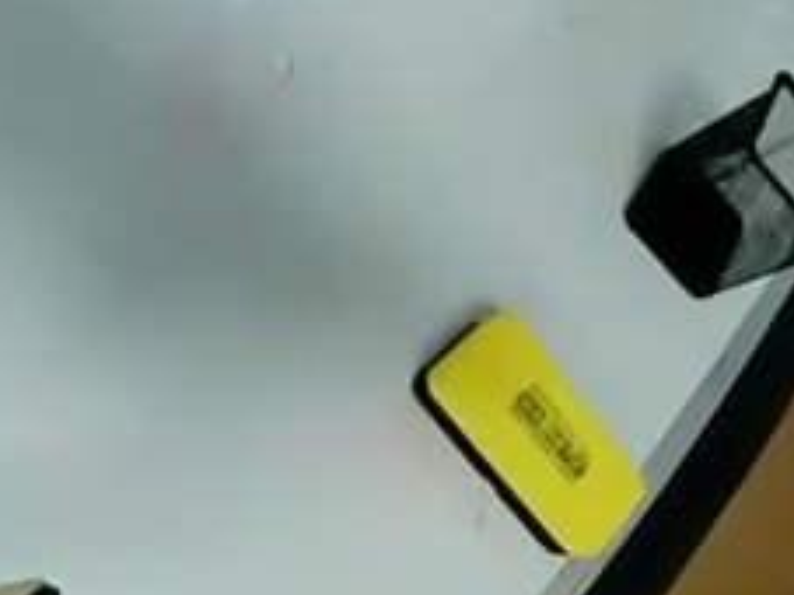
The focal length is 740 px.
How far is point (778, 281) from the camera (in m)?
0.454
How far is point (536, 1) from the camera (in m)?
0.417
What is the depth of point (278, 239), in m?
0.299
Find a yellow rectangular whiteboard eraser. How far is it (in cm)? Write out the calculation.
Location: (498, 390)
Endpoints: (488, 479), (583, 401)
Size in pixels = √((583 - 488)² + (479 - 401)²) = 123 px
Actual size ≈ 5.4 cm
Depth = focal length · actual size / size in pixels = 740 · 5.4 / 123 = 32.5 cm
